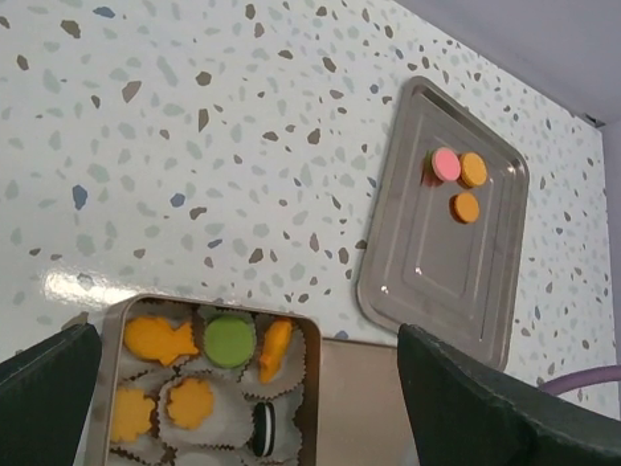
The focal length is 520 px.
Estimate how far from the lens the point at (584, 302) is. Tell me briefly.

Its depth is about 836 mm.

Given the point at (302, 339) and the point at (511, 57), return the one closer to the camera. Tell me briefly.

The point at (302, 339) is nearer.

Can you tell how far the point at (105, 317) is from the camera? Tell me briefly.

It's roughly 416 mm from the lens.

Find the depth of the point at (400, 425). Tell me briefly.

About 570 mm.

